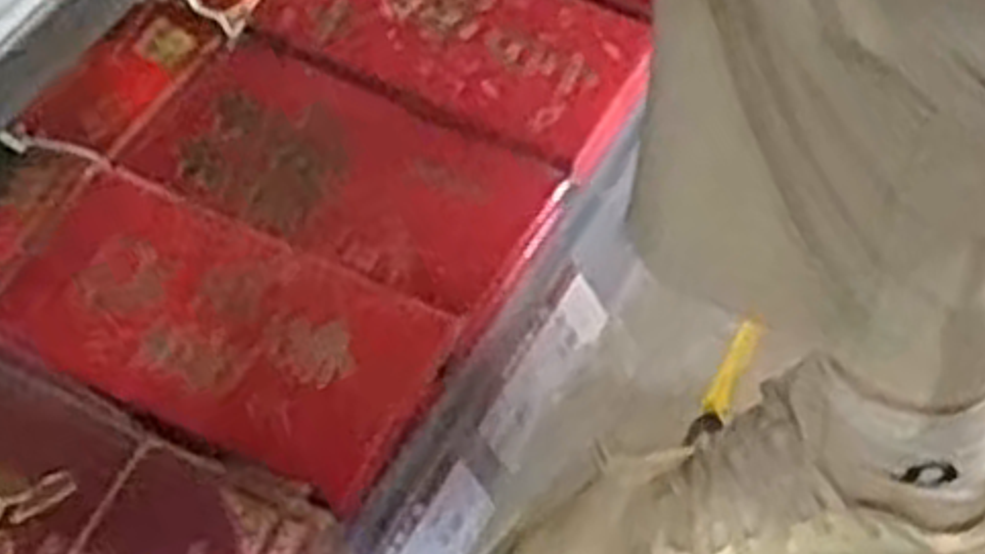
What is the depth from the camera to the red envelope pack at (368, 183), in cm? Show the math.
Edge pixels: (165, 100), (527, 262)
Real size across the line of sight ≈ 16.8 cm
Size in the image = √((527 − 165)² + (262 − 100)²) = 397 px
Focal length ≈ 1580 px
Distance from the camera = focal length × real size / size in the image = 1580 × 16.8 / 397 = 66.9 cm
